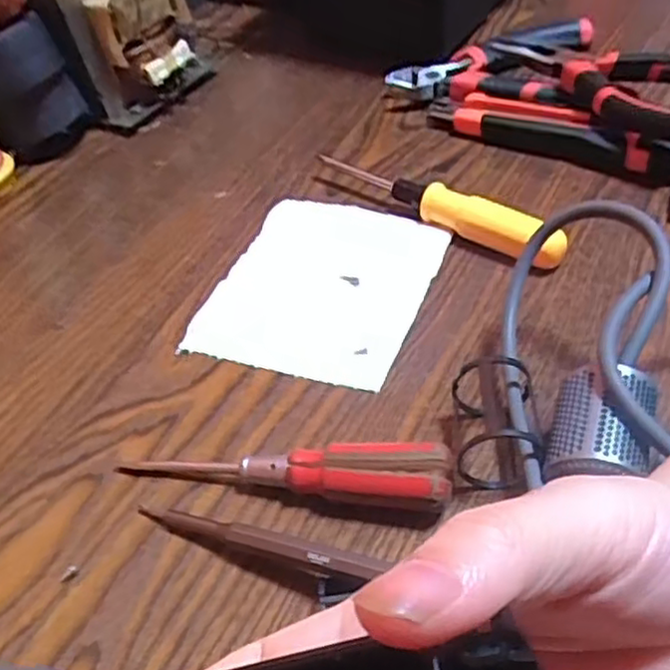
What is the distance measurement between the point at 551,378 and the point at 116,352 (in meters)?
0.209

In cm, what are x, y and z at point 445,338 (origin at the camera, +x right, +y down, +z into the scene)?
(5.5, 0.4, 34.4)

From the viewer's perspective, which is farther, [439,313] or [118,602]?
[439,313]

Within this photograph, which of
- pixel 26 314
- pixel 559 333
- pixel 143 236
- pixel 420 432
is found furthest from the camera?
pixel 143 236

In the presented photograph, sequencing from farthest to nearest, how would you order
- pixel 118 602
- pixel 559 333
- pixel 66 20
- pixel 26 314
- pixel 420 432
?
pixel 66 20, pixel 26 314, pixel 559 333, pixel 420 432, pixel 118 602

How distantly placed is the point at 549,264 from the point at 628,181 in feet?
0.291

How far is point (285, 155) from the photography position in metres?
0.476

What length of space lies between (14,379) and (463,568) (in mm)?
311

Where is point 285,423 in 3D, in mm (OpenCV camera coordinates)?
(-21, 42, 316)

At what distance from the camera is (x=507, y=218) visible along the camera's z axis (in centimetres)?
37.8

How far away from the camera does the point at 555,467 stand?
0.802ft

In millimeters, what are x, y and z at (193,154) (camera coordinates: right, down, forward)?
(-84, -105, 499)

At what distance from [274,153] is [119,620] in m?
0.316

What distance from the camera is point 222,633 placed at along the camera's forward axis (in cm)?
24.3

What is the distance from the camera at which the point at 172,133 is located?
51.6cm

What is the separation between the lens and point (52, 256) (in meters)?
0.432

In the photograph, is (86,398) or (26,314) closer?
(86,398)

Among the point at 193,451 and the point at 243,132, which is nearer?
the point at 193,451

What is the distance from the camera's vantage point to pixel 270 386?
334 mm

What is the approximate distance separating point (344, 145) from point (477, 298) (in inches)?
6.37

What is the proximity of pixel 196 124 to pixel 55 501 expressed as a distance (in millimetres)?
301

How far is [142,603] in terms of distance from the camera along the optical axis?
10.09 inches

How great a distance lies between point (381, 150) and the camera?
471 millimetres
